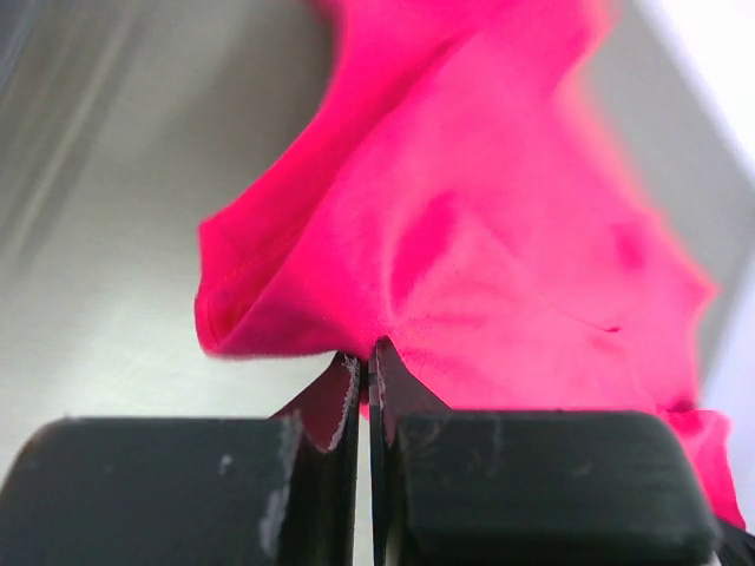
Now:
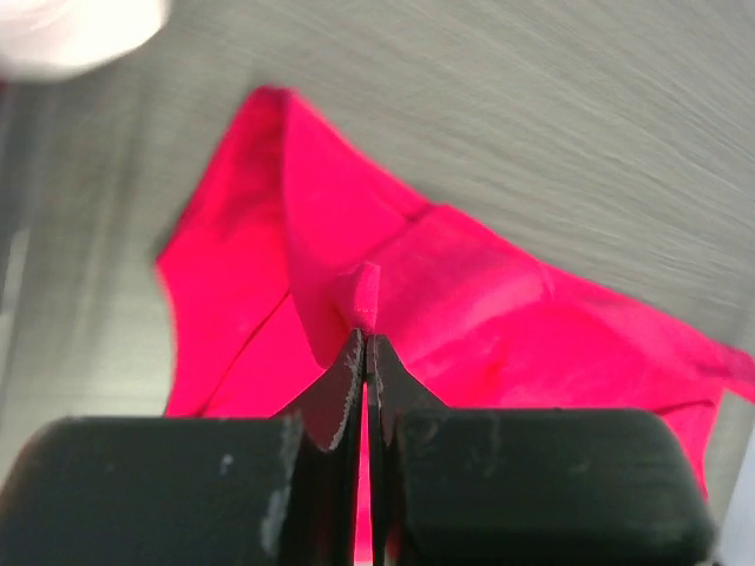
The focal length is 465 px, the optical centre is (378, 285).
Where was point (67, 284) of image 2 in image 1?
[21, 183]
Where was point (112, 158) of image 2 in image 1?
[96, 78]
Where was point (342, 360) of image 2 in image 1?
on the gripper
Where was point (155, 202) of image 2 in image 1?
[127, 129]
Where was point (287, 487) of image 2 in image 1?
on the gripper
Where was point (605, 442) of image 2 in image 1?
on the gripper
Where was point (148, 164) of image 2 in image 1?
[129, 92]
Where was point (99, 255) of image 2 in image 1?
[60, 164]
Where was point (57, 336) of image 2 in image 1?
out of view
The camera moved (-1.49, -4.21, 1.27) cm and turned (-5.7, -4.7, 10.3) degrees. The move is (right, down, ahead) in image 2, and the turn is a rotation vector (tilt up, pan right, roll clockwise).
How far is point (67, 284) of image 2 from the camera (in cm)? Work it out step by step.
In image 1: (21, 183)
Lens distortion: small
With the camera's turn undone = (21, 183) rotated by (5.7, 4.7, -10.3) degrees = (56, 201)
Disparity in y = 201 − 284 = -83 px
Pixels from centre = 201 − 285 = -84 px
Depth = (focal length × move down − pixels from centre × move ahead) ÷ disparity = (465 × (-4.21) − (-84) × 1.27) ÷ (-83) = (-1957.65 − (-106.68)) ÷ (-83) = -1850.97 ÷ (-83) = 22.3 cm
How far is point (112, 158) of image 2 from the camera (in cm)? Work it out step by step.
In image 1: (96, 78)
Lens distortion: small
With the camera's turn undone = (96, 78) rotated by (5.7, 4.7, -10.3) degrees = (99, 83)
Disparity in y = 83 − 158 = -75 px
Pixels from centre = 83 − 285 = -202 px
Depth = (focal length × move down − pixels from centre × move ahead) ÷ disparity = (465 × (-4.21) − (-202) × 1.27) ÷ (-75) = (-1957.65 − (-256.54)) ÷ (-75) = -1701.11 ÷ (-75) = 22.7 cm
